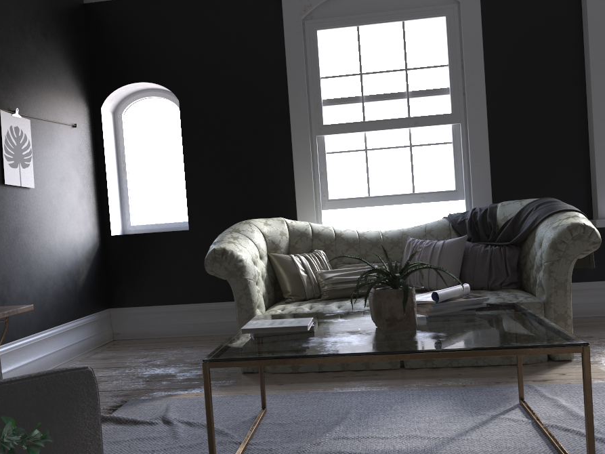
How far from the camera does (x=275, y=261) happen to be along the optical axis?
16.2ft

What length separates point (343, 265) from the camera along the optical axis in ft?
16.9

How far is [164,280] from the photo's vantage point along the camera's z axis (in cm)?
615

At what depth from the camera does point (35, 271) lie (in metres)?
4.93

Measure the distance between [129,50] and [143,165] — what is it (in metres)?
1.18

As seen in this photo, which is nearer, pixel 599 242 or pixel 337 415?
pixel 337 415

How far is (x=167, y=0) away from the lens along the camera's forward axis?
6.10 m

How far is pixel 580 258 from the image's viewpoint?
4492 mm

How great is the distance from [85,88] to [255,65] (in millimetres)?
1736

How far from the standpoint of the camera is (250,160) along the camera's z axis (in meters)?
6.02

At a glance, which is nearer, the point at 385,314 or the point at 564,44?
the point at 385,314

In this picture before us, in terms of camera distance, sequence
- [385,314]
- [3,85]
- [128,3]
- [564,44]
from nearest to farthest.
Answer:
[385,314], [3,85], [564,44], [128,3]

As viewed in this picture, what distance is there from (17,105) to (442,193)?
3.80 metres

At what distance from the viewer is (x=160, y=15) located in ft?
20.0

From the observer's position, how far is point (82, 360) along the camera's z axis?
528 cm

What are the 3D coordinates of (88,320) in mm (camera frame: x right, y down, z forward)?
(-2051, 893, 5727)

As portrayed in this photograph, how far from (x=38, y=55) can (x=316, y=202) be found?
280cm

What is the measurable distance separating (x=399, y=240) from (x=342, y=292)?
0.84 m

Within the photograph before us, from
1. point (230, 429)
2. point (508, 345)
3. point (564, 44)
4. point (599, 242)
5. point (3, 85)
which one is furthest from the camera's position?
point (564, 44)

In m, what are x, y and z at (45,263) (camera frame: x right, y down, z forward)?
(-2.18, 0.31, 5.10)

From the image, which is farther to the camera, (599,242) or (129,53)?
(129,53)

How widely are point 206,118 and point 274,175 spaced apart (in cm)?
90

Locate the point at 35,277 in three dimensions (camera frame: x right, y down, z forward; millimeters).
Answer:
(-2196, 416, 4927)
